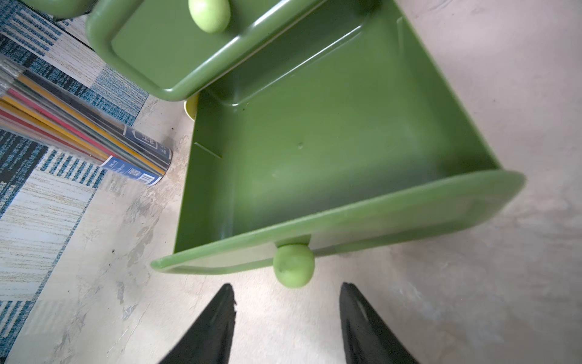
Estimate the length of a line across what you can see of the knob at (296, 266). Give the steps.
True size ≈ 2.4 cm
Edges: (272, 266), (315, 266)
Size in pixels = 315 - 272 = 43 px
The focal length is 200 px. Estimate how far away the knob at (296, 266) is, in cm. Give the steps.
Distance = focal length × true size / size in pixels = 200 × 2.4 / 43 = 11.2 cm
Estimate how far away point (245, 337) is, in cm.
15.9
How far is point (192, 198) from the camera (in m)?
0.185
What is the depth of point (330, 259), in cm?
14.7
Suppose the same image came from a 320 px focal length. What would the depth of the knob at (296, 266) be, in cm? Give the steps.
Distance = focal length × true size / size in pixels = 320 × 2.4 / 43 = 17.9 cm
